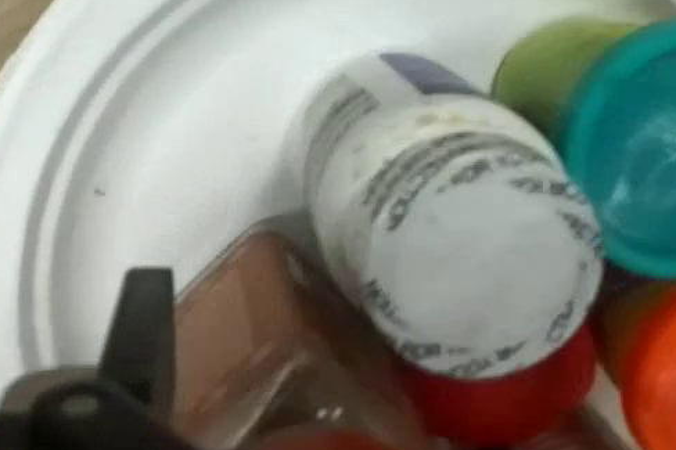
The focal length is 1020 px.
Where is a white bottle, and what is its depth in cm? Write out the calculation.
Pixel: (466, 249)
Edge pixels: (350, 297), (535, 130)
Span in the image = sqrt((535 - 350)^2 + (297 - 130)^2) = 249 px
Physical span ≈ 4.1 cm
Depth = focal length * physical span / span in the image = 1020 * 4.1 / 249 = 16.8 cm
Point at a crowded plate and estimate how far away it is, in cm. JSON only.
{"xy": [193, 64], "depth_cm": 23.1}
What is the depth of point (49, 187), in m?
0.233
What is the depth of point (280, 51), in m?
0.233
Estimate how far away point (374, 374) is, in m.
0.192
